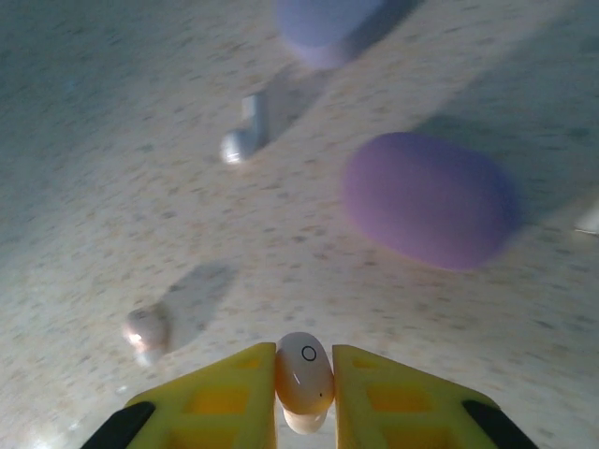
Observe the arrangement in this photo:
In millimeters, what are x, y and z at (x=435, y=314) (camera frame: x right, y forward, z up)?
(52, 141, -33)

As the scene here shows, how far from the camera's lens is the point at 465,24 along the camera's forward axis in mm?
142

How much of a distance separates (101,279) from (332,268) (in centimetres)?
12.9

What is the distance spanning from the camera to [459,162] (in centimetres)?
11.6

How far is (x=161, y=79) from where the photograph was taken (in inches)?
7.52

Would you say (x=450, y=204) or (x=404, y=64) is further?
(x=404, y=64)

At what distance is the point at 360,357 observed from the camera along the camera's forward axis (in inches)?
3.22

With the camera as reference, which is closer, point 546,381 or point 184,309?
point 546,381

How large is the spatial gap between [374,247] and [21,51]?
0.827 ft

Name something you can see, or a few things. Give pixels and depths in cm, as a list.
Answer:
- counter (112, 140): 20.0 cm
- pink earbud (303, 379): 8.4 cm

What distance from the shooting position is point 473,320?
0.447 ft

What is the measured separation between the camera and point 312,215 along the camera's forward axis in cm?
15.9

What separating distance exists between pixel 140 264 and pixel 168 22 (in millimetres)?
128

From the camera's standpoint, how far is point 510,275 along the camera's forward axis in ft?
0.435

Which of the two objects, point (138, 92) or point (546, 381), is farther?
point (138, 92)

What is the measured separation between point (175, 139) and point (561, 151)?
0.549 ft

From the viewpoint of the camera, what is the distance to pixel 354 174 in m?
0.128

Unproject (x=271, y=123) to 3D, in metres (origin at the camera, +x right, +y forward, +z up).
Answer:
(-0.013, 0.168, 0.048)
